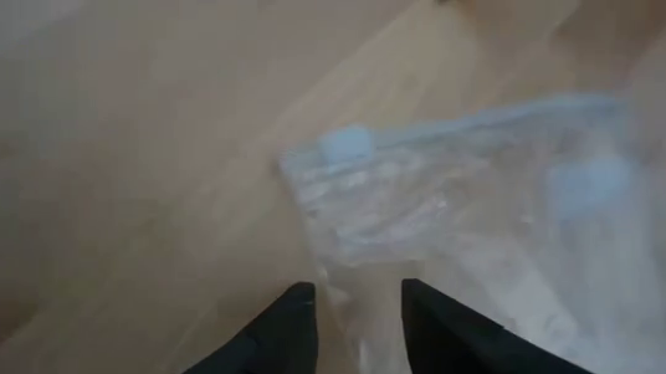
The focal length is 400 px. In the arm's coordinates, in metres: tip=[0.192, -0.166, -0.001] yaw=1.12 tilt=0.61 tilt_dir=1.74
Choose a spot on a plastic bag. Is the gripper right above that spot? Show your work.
Plastic bag: pixel (495, 204)
Going straight down, the gripper lands at: (337, 292)
Gap right in the picture: about 0.067 m
Gap up in the picture: about 0.027 m
Picture right, in the arm's axes = (cos(yaw), sin(yaw)) = (cos(1.12), sin(1.12)) = (0.436, 0.900)
Picture up, in the arm's axes = (-sin(yaw), cos(yaw)) = (-0.900, 0.436)
Move = gap right * picture right + gap up * picture up = 0.067 * (0.436, 0.900) + 0.027 * (-0.900, 0.436) = (0.005, 0.072) m
New position = tip + move = (0.192, -0.166) + (0.005, 0.072) = (0.197, -0.094) m
Length of the move = sqrt(0.005^2 + 0.072^2) = 0.072 m
Lined up (within 0.02 m)? 0.072 >= 0.02, so no
